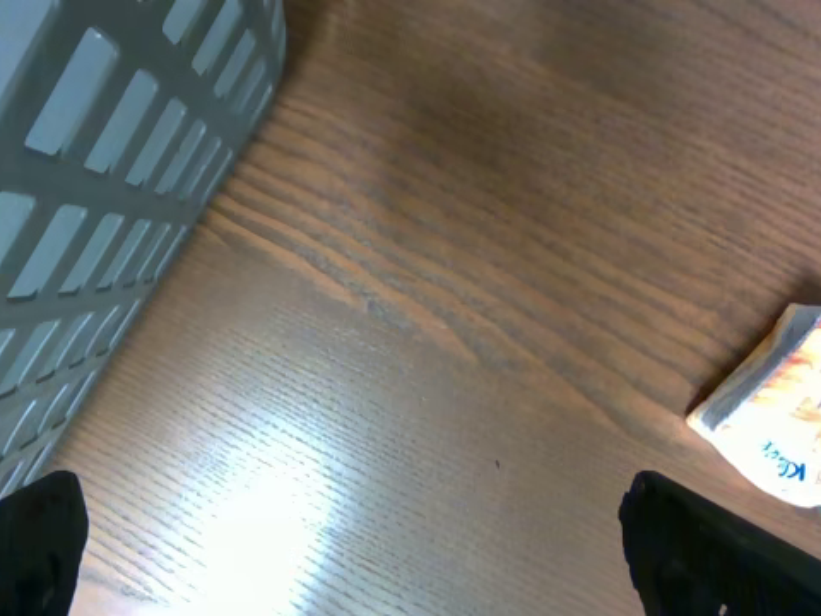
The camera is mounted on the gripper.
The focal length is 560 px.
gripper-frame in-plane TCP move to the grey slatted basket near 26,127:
left 6.7cm, then up 5.6cm
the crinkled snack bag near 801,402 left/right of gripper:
right
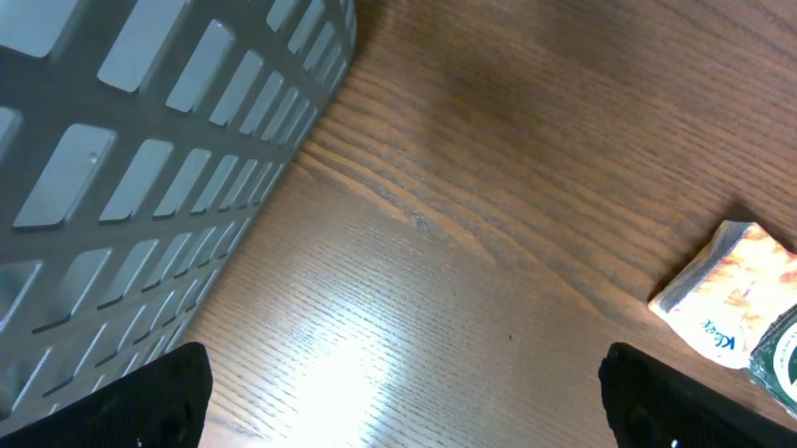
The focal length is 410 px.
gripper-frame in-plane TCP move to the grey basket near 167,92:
left 6.7cm, then up 5.6cm
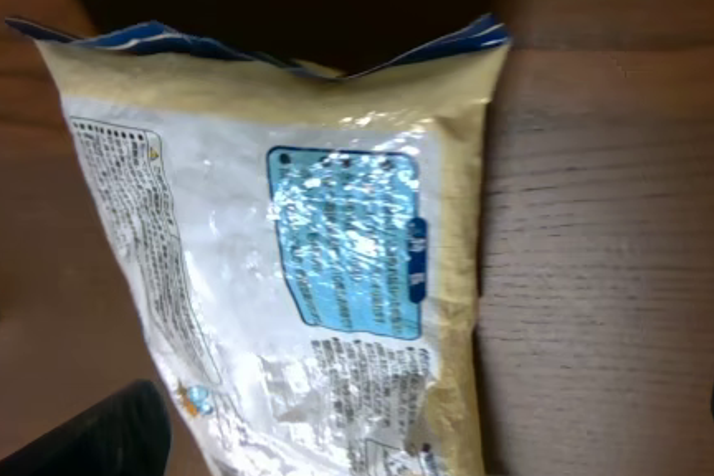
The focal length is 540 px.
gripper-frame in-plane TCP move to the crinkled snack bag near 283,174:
left 3.2cm, then up 2.8cm
